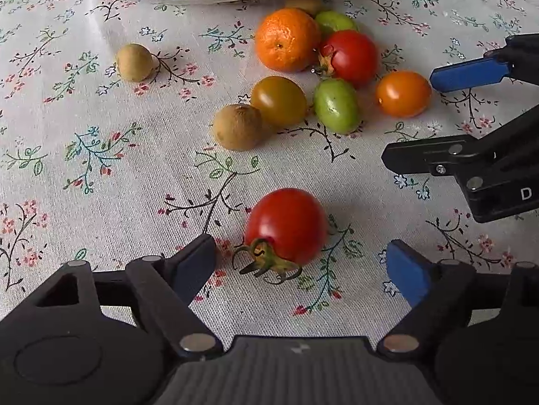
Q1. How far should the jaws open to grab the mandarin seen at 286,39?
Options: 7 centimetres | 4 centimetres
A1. 4 centimetres

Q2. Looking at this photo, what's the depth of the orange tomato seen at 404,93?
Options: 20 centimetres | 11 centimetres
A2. 20 centimetres

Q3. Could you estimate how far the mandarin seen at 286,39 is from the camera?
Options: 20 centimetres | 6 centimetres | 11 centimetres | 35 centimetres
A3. 20 centimetres

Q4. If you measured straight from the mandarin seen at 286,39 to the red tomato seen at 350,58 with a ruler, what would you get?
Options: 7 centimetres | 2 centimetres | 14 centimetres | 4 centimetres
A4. 4 centimetres

